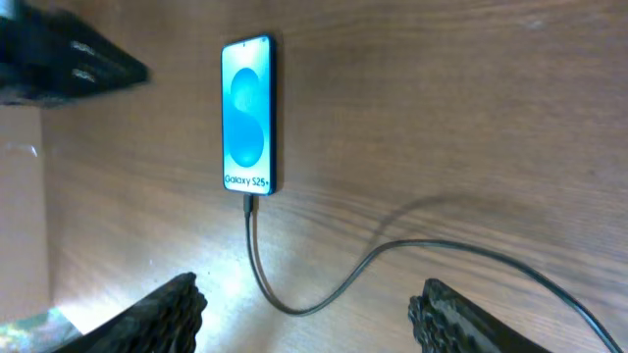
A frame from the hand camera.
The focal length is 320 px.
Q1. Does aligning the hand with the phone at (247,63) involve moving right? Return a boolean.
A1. False

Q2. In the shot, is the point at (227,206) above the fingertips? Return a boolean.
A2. True.

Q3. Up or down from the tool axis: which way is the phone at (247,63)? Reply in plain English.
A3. For pointing at the phone at (247,63), the required vertical shift in the gripper's frame is up.

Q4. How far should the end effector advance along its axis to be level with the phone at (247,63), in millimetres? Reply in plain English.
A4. The approach depth from the fingertips to the phone at (247,63) is about 276 mm.

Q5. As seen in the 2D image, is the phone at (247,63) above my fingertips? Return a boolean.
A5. True.

